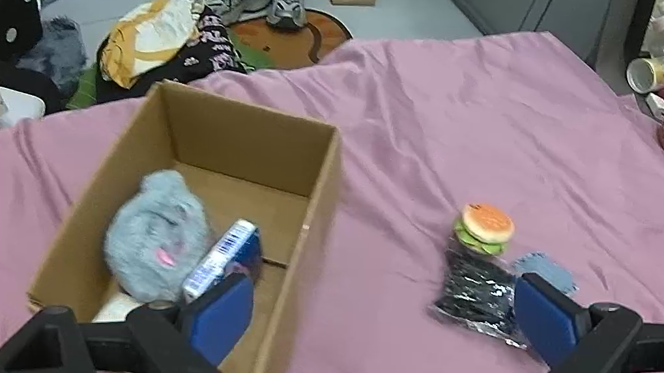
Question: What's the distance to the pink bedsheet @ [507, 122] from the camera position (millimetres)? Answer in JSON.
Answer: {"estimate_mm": 553}

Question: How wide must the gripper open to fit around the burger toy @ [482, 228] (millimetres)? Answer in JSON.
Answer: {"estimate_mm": 46}

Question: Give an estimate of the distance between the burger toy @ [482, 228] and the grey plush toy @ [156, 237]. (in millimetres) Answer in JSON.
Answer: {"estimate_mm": 256}

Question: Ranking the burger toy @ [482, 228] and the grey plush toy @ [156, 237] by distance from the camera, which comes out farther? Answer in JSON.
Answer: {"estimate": "burger toy"}

